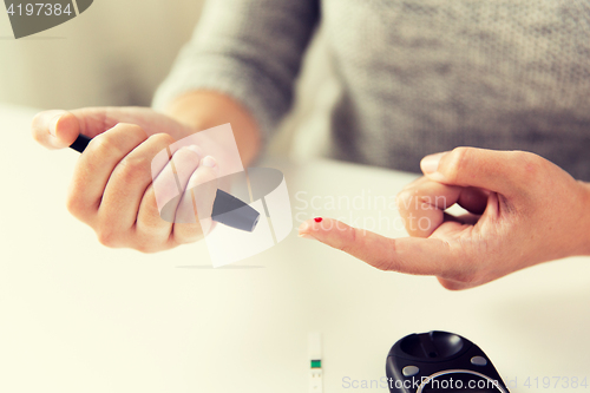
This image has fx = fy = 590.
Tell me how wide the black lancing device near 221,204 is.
1.4 centimetres

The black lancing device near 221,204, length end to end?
9.8 centimetres

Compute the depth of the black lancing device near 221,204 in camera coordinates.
28.8 centimetres

